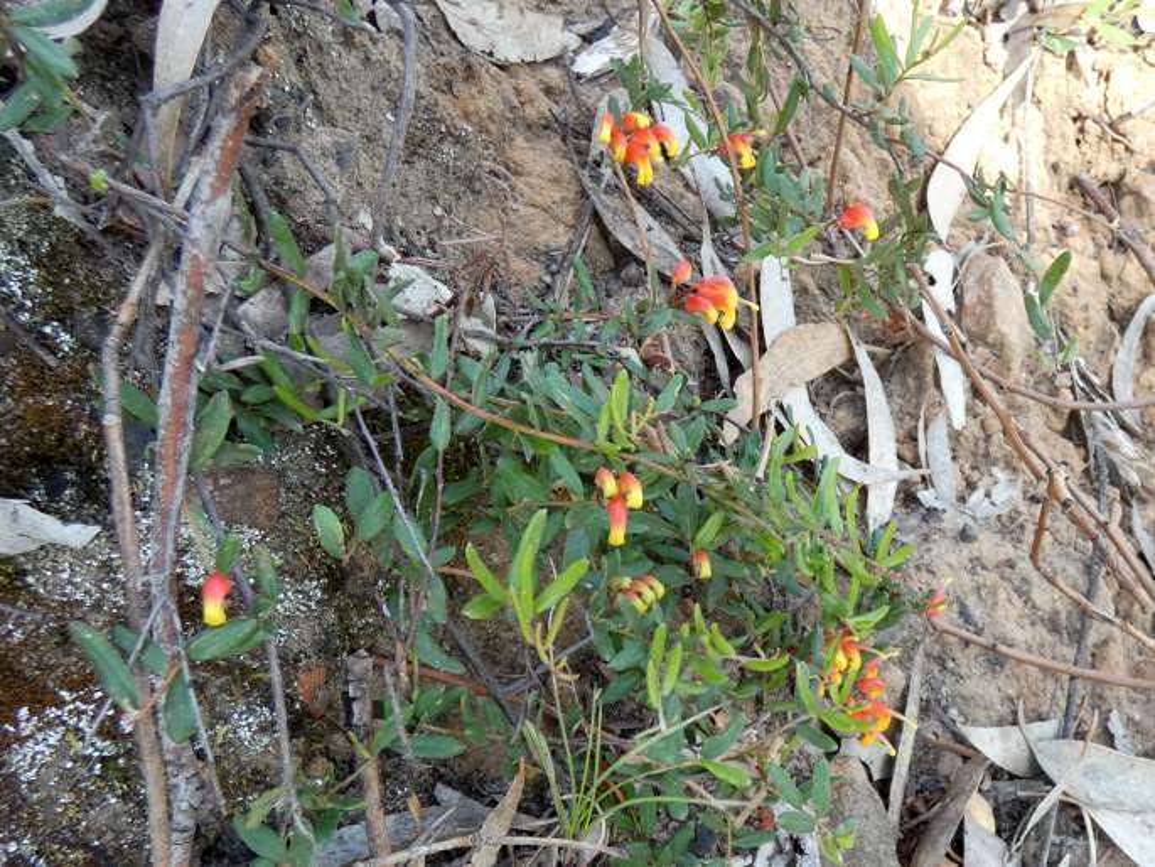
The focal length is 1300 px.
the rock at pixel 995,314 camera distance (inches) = 21
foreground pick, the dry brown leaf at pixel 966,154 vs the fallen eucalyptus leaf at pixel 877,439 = fallen eucalyptus leaf
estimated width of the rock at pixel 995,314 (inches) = 1
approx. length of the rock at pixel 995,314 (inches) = 2
